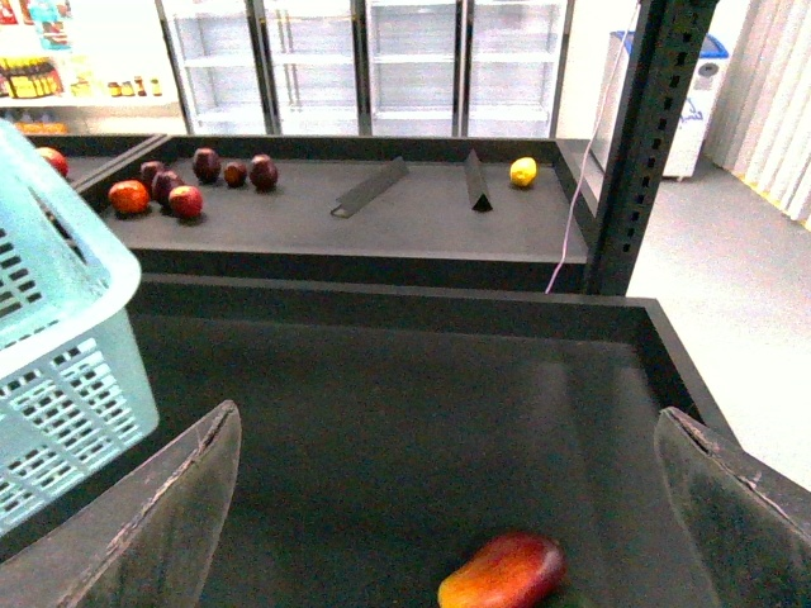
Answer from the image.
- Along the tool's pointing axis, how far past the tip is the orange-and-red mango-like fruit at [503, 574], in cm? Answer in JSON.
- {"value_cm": 18.8}
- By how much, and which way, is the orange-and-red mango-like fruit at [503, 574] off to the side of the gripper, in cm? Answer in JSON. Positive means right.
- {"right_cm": 7.7}
